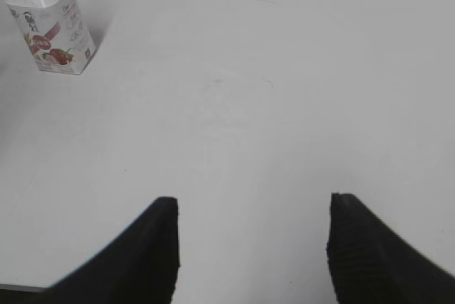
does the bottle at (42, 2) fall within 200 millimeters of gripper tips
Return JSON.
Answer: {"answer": false}
